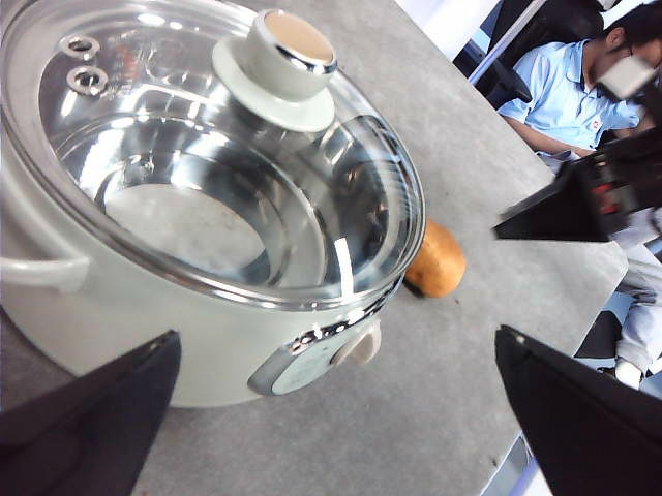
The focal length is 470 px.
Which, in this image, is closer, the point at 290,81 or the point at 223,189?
the point at 290,81

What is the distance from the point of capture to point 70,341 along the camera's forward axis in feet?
0.775

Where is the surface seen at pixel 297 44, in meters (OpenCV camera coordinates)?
(-0.020, -0.100, 0.231)

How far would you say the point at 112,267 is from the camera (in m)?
0.194

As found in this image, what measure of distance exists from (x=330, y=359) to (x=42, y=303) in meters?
0.148

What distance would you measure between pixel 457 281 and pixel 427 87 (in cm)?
45.6

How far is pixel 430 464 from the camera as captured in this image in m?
0.364

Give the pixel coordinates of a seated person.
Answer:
(579, 94)

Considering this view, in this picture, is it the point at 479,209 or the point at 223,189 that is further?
the point at 479,209

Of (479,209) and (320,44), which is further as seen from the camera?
(479,209)

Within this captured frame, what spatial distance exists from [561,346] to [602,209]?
0.269 metres

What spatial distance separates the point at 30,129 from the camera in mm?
198

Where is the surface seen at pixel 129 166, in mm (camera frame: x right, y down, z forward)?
(-141, -55, 319)

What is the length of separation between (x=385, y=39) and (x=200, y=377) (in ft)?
2.507

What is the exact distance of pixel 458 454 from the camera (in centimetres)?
38.3

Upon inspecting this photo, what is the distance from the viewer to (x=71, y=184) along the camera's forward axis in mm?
194

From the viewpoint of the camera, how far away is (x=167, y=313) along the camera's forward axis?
206mm

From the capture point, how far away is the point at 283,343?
0.229 metres
